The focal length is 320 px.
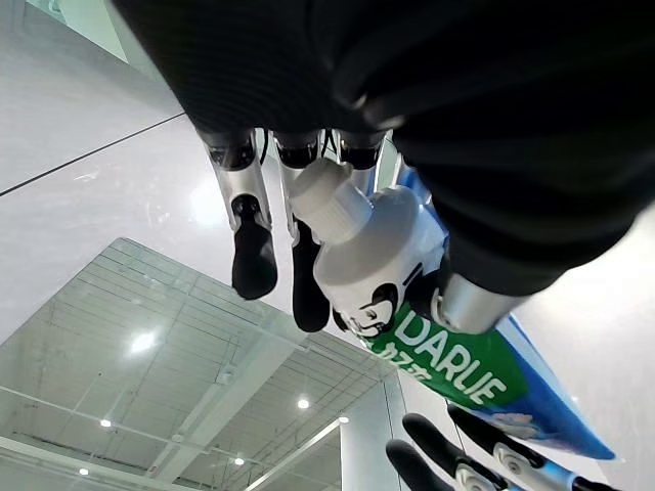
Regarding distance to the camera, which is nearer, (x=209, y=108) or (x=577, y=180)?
(x=577, y=180)

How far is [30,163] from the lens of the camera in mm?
584

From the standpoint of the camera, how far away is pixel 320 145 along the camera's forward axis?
12.5 centimetres

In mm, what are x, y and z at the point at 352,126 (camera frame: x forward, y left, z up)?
(76, -5, 33)

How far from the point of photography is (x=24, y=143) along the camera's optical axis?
605 millimetres

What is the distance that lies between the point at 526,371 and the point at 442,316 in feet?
0.16

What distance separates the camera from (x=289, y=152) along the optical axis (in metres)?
0.11

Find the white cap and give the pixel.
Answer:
[330,201]

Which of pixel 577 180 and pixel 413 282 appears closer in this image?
pixel 577 180

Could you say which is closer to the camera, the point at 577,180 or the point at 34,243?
the point at 577,180

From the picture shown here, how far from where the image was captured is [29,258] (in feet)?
1.60

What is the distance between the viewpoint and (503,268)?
0.235 feet

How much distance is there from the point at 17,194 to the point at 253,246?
650mm

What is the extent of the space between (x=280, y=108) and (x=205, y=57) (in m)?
0.02

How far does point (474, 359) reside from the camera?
11.0 centimetres

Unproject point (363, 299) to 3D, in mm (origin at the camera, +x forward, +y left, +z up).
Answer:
(93, -9, -11)

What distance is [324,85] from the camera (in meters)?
0.06
